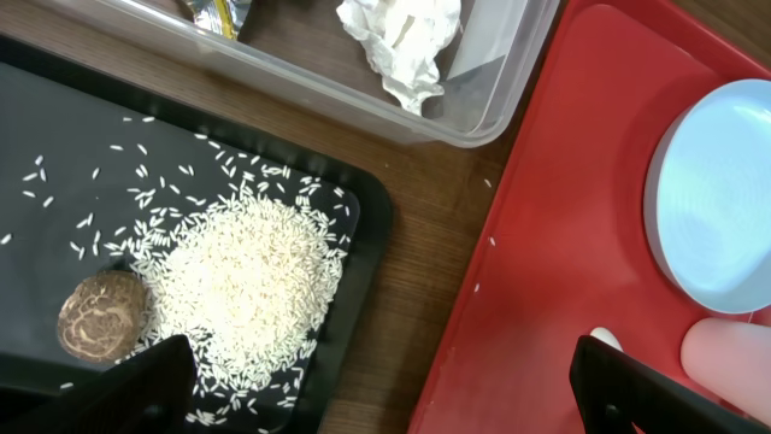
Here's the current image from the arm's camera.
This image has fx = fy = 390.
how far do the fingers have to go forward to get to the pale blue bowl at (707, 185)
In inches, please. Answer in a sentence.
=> Only counting the approach direction, the pale blue bowl is forward of the fingertip plane by 9.0 inches.
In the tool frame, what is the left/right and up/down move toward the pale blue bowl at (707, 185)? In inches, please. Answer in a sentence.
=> The sideways and vertical offset from the gripper's axis to the pale blue bowl at (707, 185) is 10.4 inches right and 1.7 inches down.
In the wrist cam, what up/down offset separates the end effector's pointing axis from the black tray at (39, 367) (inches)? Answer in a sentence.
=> Measured in the wrist cam image, the black tray at (39, 367)'s vertical distance from the end effector's aim line is 3.7 inches down.
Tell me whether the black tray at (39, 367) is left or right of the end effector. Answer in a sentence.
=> Compared with the jaws, the black tray at (39, 367) is off to the left.
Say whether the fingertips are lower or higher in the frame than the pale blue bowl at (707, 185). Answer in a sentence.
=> In the frame, the fingertips appear lower than the pale blue bowl at (707, 185).
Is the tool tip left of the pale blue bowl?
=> Yes
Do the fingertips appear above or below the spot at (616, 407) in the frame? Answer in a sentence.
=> The fingertips appear above the spot at (616, 407) in the frame.
